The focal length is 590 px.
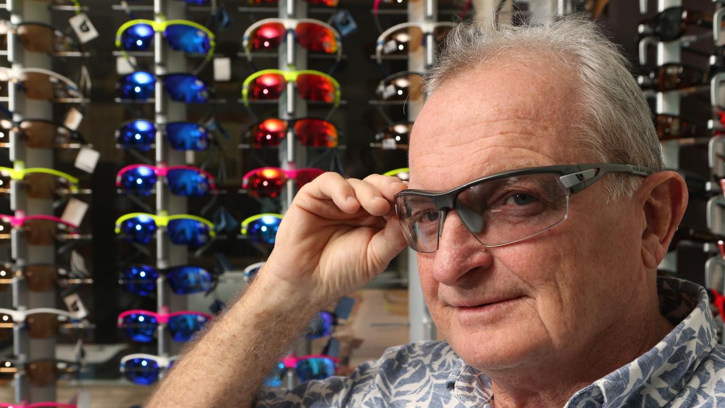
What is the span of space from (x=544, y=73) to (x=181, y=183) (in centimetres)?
176

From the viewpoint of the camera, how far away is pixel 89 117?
2.74 metres

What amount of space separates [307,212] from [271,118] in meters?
1.19

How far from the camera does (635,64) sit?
2316mm

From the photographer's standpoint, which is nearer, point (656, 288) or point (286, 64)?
point (656, 288)

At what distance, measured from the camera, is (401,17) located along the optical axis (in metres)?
2.76

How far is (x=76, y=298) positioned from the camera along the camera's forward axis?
2545 mm

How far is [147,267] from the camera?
7.93 feet

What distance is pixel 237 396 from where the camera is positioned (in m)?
1.24

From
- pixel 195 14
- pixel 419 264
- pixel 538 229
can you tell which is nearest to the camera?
pixel 538 229

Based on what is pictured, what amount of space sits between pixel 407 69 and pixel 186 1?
967 millimetres

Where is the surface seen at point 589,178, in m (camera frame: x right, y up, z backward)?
(0.35, 0.04, -0.91)

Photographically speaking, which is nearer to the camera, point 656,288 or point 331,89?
point 656,288

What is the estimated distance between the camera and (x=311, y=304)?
128 centimetres

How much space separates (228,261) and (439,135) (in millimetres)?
1868

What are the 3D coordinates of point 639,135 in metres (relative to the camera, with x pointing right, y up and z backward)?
(0.47, 0.12, -1.00)

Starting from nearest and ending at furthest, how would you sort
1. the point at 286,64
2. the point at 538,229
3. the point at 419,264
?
the point at 538,229, the point at 419,264, the point at 286,64

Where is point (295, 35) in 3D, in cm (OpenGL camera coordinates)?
(-26, 66, -233)

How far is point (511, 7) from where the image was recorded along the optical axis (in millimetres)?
2230

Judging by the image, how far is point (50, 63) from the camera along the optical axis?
2555 millimetres

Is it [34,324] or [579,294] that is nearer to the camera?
[579,294]

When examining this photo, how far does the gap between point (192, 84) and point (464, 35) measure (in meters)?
1.47

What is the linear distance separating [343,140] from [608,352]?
1792mm
